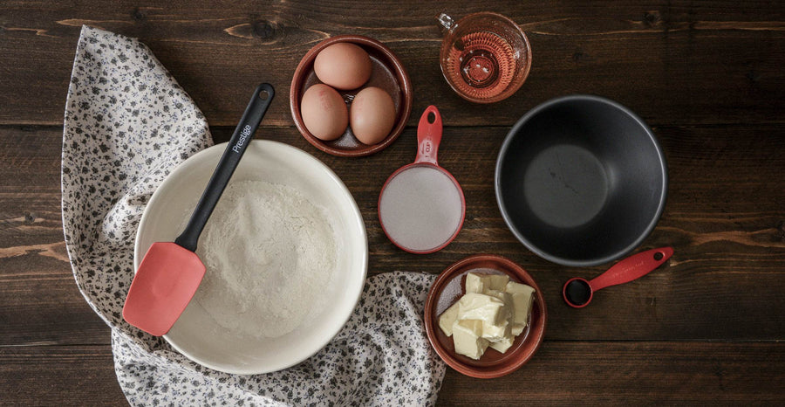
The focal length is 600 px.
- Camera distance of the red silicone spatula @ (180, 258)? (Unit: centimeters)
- 55.6 centimeters
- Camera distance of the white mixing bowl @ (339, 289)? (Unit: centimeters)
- 58.9 centimeters
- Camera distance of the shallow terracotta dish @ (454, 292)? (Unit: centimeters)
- 64.9 centimeters
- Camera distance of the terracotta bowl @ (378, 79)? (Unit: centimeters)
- 64.5 centimeters
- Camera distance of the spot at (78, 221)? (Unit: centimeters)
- 62.1 centimeters
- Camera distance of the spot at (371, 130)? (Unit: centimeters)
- 60.6 centimeters
